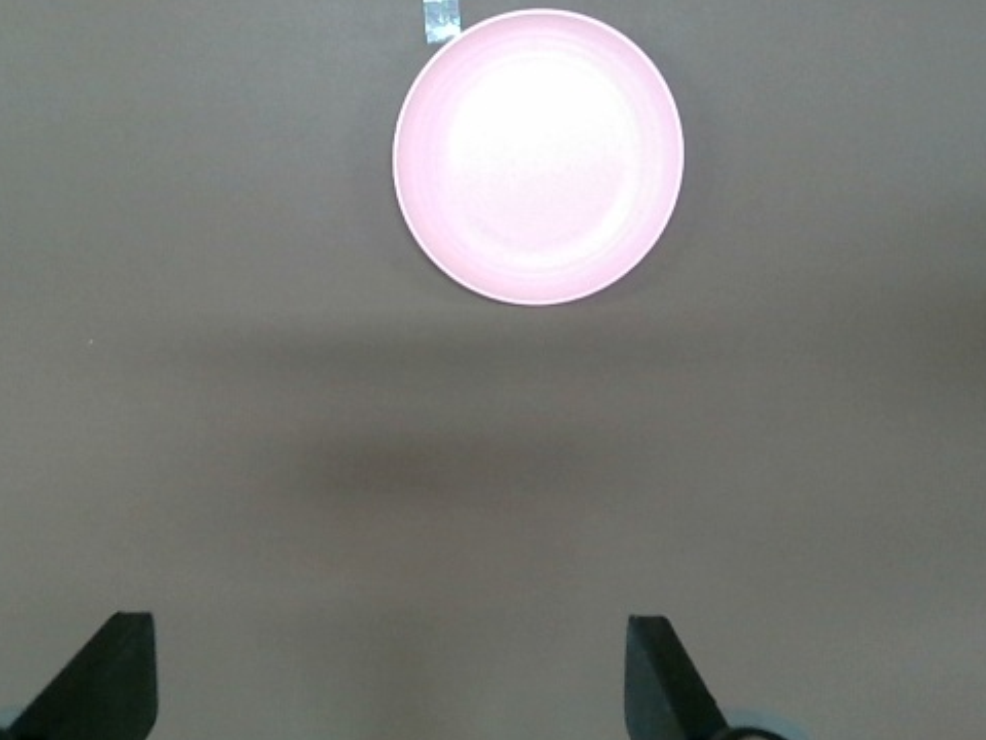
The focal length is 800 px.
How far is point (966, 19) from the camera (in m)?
0.543
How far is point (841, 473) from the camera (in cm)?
61.1
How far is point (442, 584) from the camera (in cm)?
63.3
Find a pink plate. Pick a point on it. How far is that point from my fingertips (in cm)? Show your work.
Where the fingertips would meet: at (394, 632), depth ≈ 16.4 cm
Pink plate: at (539, 155), depth ≈ 55.8 cm
Forward = object depth - fingertip depth = 55.8 - 16.4 = 39.4 cm
Right of the fingertips ≈ 7.7 cm
Down from the fingertips ≈ -18.6 cm
Straight-line distance = √(forward² + right² + down²) = √(39.4² + 7.7² + (-18.6)²) = 44.2 cm
